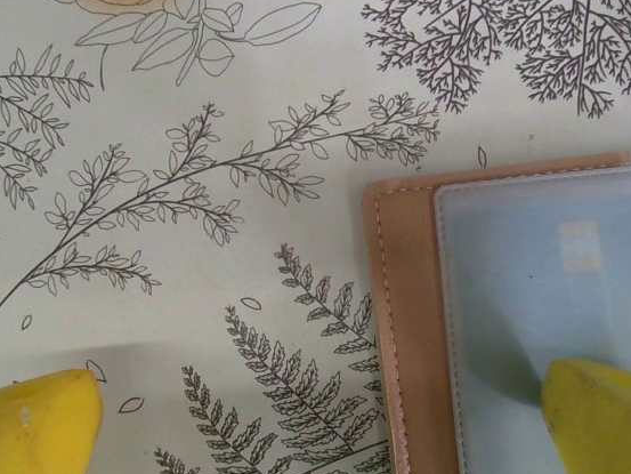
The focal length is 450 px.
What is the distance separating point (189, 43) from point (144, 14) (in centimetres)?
1.5

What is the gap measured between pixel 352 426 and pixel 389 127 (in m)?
0.072

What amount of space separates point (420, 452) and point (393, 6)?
4.24 inches

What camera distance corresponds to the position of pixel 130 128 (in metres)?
0.112

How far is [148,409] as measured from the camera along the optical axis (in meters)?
0.109

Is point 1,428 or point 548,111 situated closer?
point 1,428

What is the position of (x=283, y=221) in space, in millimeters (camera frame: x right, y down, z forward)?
(-8, -4, 109)

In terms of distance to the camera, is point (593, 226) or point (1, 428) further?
point (593, 226)

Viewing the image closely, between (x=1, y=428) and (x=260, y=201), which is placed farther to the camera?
(x=260, y=201)

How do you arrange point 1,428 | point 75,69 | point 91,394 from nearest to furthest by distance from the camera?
1. point 1,428
2. point 91,394
3. point 75,69

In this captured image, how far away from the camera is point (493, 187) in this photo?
103 millimetres

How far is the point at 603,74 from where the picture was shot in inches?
4.13

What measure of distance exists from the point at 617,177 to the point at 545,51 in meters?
0.035

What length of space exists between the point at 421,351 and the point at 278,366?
34 mm

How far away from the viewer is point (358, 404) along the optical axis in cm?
10.6

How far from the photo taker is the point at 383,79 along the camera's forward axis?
0.356 feet

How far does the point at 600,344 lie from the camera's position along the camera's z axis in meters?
0.096

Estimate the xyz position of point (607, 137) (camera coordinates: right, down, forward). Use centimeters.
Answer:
(6.9, -2.4, 10.4)

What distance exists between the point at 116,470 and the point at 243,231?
0.066m

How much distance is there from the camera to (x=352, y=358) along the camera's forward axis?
0.106 meters

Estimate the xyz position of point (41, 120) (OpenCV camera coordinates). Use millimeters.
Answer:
(-72, -31, 114)

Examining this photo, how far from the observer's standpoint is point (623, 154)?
0.337ft

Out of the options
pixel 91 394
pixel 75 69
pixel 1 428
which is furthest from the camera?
pixel 75 69
